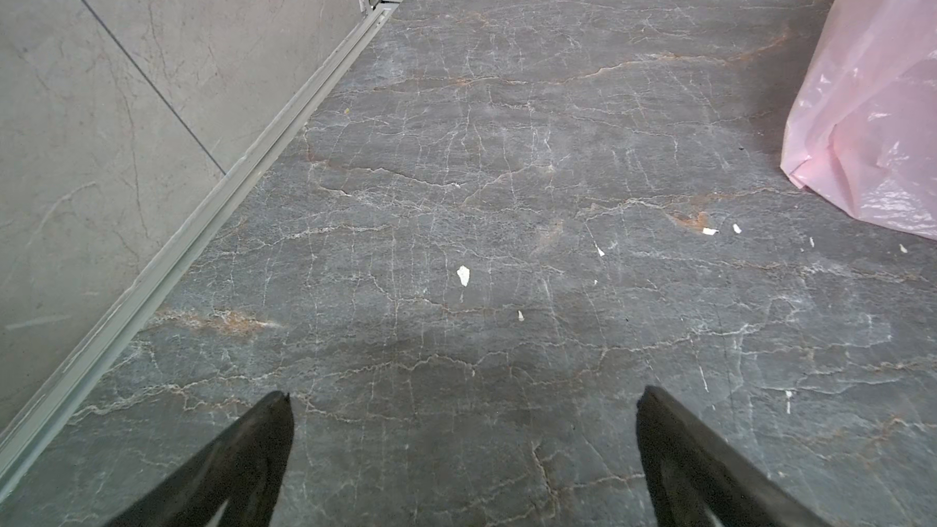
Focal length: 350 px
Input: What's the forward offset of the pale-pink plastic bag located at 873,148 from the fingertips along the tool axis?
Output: 10.9 centimetres.
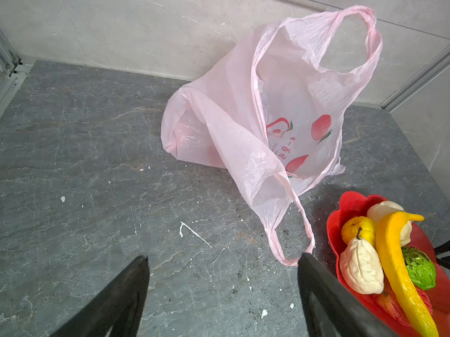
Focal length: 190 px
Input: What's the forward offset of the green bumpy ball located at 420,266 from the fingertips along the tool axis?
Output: 14.5 centimetres.
